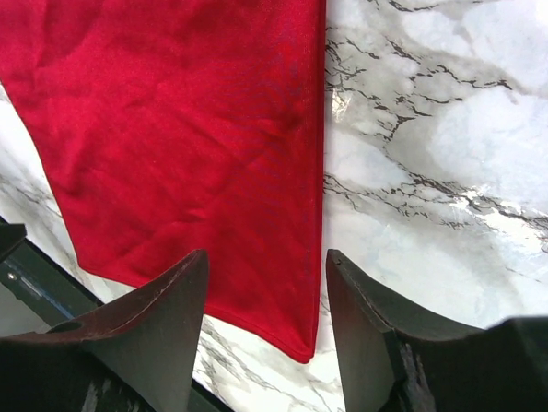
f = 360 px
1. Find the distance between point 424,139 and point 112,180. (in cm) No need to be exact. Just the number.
21
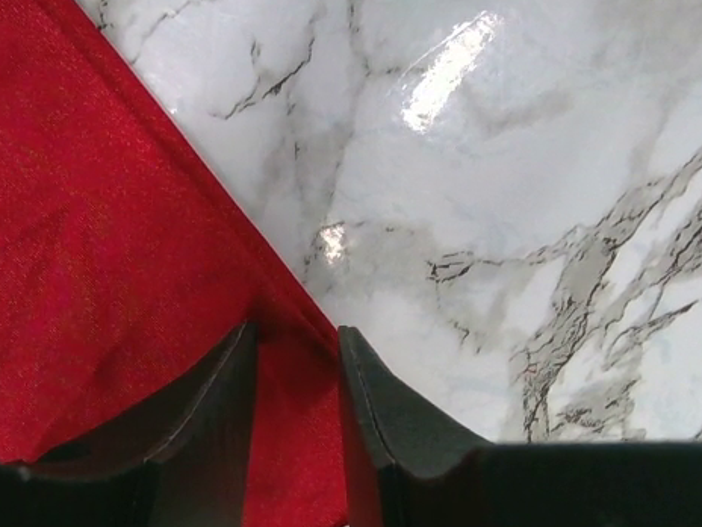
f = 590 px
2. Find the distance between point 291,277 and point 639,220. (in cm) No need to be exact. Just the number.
10
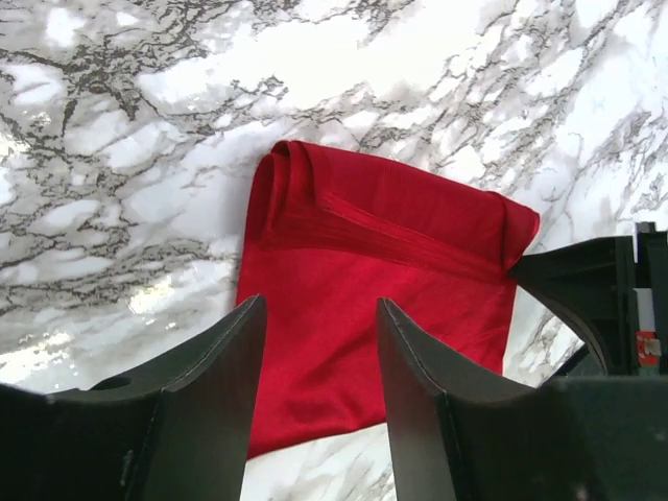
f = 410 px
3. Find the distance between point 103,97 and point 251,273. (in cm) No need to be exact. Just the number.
10
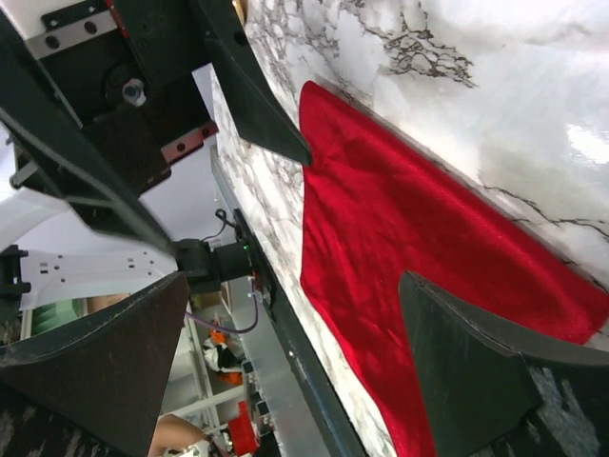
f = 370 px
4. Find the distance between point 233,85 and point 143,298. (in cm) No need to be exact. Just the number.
15
